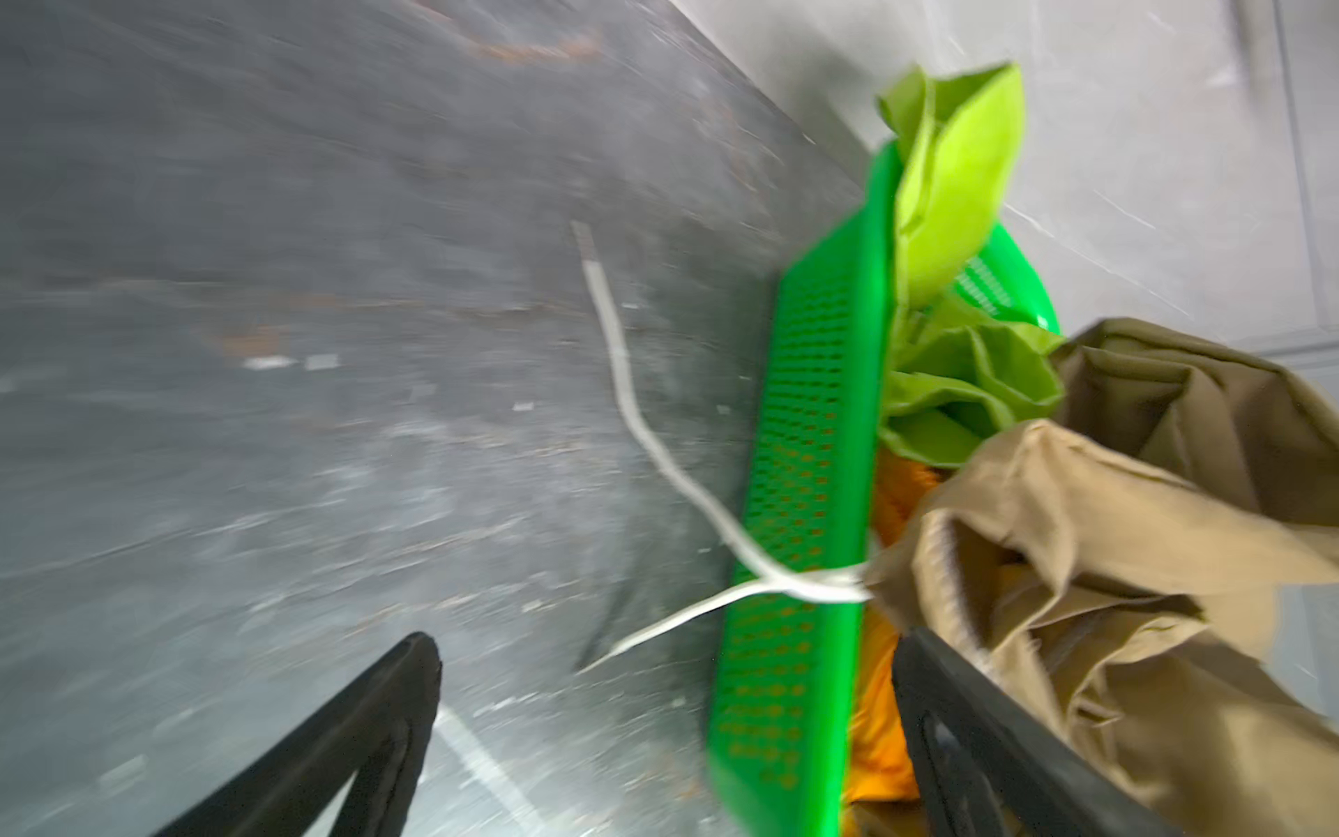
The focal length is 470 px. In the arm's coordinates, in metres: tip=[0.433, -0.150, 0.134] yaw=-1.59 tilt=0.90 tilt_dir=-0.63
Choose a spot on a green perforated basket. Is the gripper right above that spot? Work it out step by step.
Green perforated basket: at (792, 643)
Where the gripper would land: (491, 595)
Gap right in the picture ≈ 0.104 m
Gap up in the picture ≈ -0.020 m
Picture right, in the arm's axes = (cos(yaw), sin(yaw)) = (cos(-1.59), sin(-1.59)) = (-0.019, -1.000)
Picture up, in the arm's axes = (-sin(yaw), cos(yaw)) = (1.000, -0.019)
Move = gap right · picture right + gap up · picture up = 0.104 · (-0.019, -1.000) + (-0.020) · (1.000, -0.019) = (-0.022, -0.104) m
Target = tip + move = (0.433, -0.150) + (-0.022, -0.104) = (0.411, -0.254) m
Distance to move = √((-0.022)² + (-0.104)²) = 0.106 m
Lined up (within 0.02 m)? 0.106 ≥ 0.02, so no
